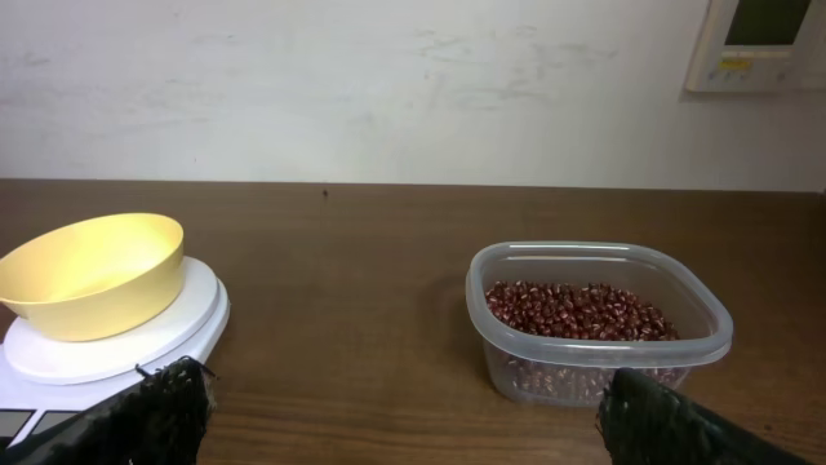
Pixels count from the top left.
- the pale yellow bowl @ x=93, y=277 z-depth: 0.347 metres
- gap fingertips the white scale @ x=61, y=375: 0.294 metres
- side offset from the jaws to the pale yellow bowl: Left 0.265 metres
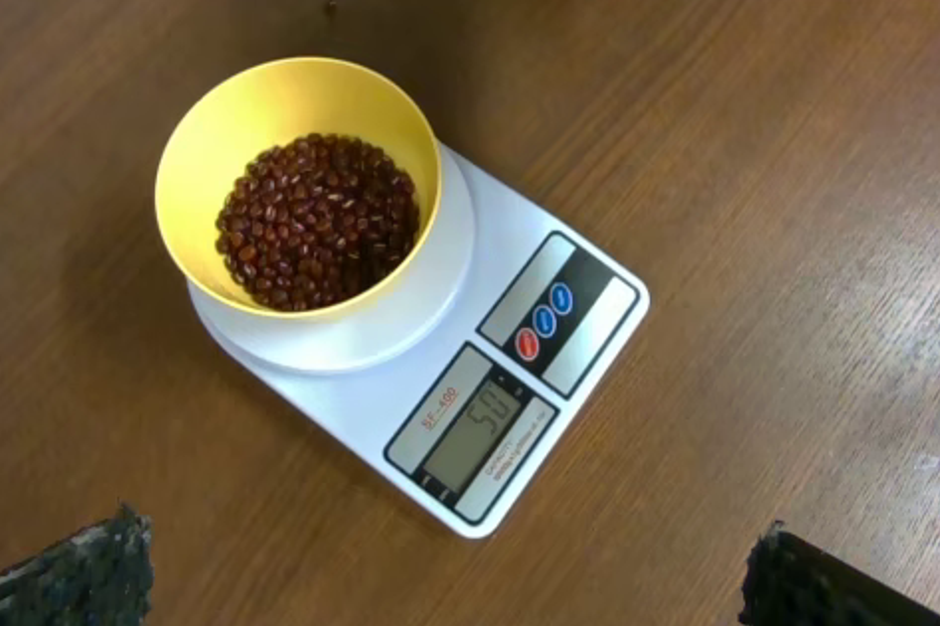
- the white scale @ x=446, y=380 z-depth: 0.308 metres
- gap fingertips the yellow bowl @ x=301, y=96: 0.259 metres
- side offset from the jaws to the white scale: Left 0.006 metres
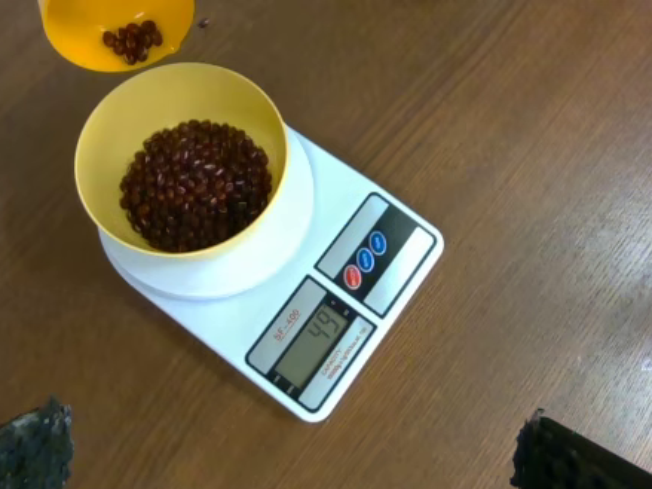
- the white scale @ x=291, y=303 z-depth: 0.308 metres
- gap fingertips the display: 0.212 metres
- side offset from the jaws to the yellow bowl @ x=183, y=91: Left 0.073 metres
